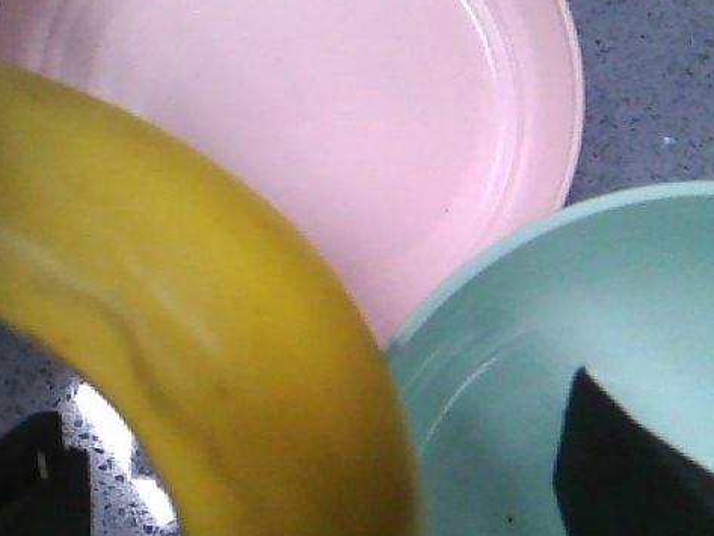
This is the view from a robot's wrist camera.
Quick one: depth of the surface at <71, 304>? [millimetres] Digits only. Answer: 102
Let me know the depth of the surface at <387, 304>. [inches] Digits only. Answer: 9.8
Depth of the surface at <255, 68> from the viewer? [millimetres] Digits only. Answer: 264
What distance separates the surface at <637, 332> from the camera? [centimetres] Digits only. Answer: 24.1
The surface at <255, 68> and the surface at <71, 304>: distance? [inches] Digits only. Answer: 7.1
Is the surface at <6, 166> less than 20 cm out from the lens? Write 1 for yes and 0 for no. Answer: 1
